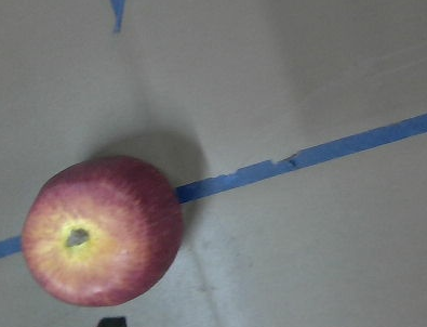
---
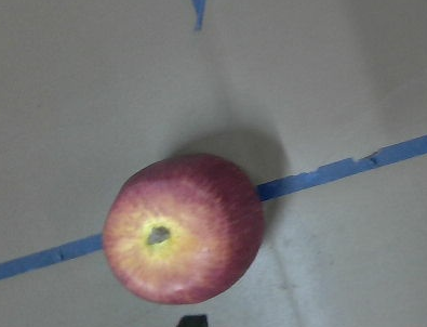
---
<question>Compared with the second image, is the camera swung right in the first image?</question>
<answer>yes</answer>
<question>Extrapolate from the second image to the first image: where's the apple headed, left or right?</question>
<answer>left</answer>
